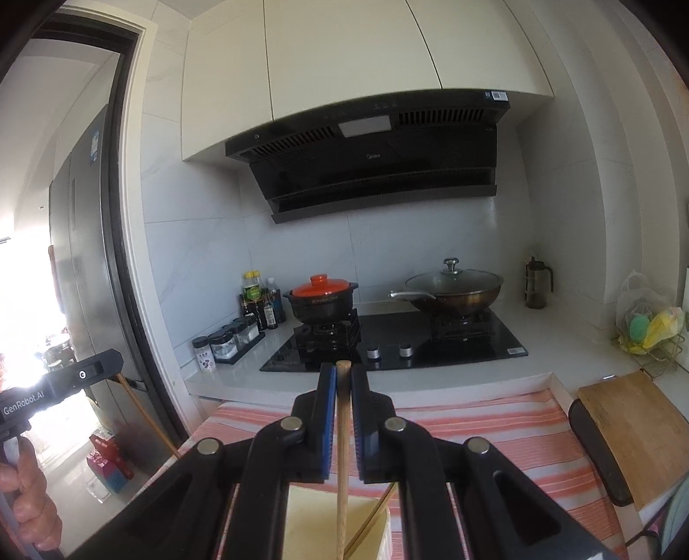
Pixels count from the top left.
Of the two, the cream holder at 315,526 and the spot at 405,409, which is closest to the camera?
the cream holder at 315,526
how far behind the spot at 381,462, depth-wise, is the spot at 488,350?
561 mm
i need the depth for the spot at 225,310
976 mm
